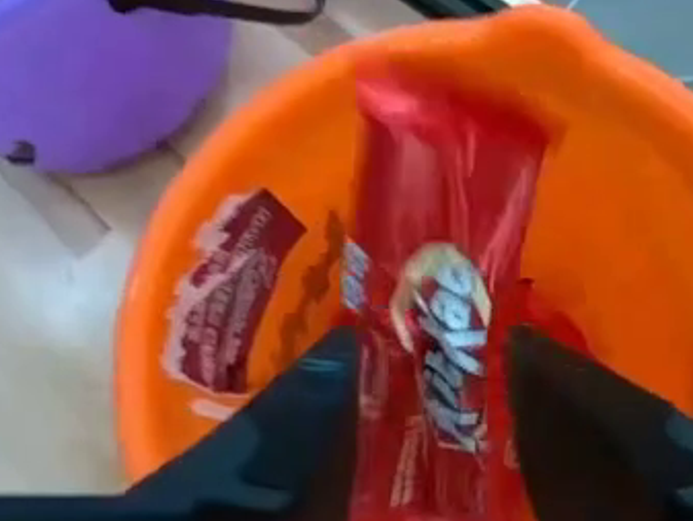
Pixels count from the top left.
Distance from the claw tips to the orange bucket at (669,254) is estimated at one hundred seven millimetres.
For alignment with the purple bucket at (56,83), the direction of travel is left.
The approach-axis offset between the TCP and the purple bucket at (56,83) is one hundred fifty-five millimetres.
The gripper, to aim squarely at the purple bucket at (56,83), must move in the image up.
